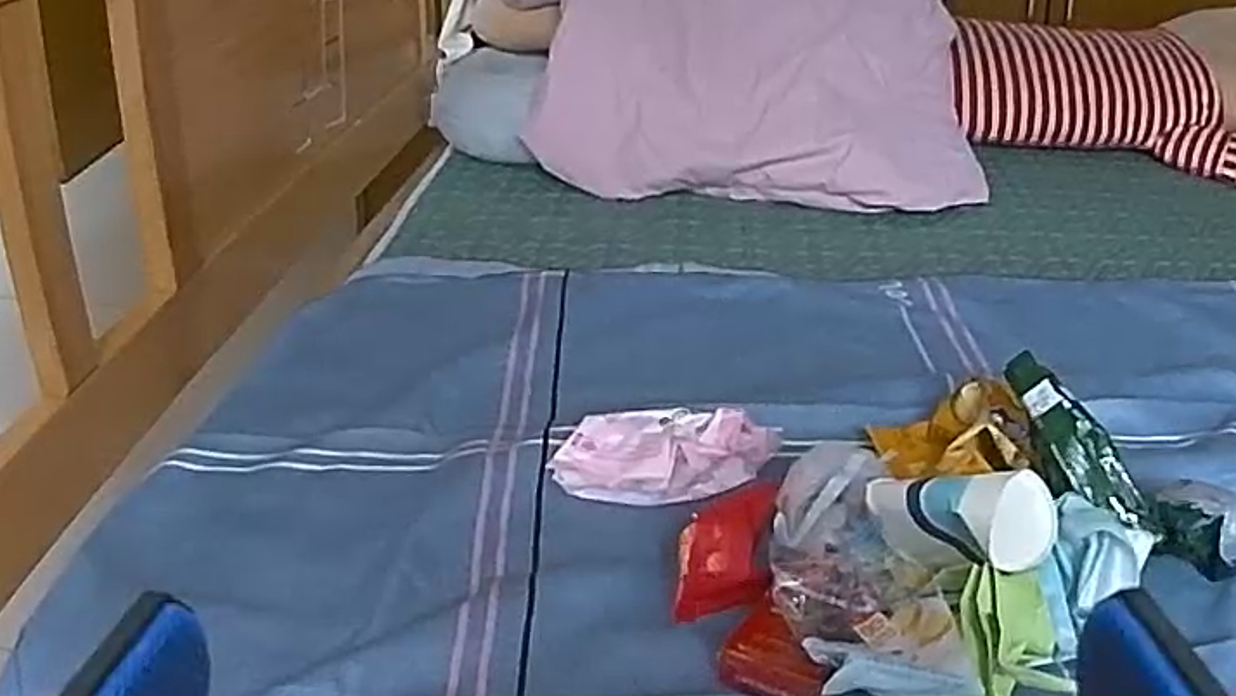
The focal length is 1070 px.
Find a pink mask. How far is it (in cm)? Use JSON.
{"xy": [665, 452], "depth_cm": 62.8}
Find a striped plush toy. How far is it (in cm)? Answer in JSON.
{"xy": [1150, 92], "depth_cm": 124.9}
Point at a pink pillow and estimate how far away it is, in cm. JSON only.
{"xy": [760, 75], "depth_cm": 112.7}
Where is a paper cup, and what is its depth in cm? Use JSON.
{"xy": [968, 516], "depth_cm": 50.8}
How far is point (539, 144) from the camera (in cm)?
111.3
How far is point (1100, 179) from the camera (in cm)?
120.3
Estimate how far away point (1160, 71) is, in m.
1.260
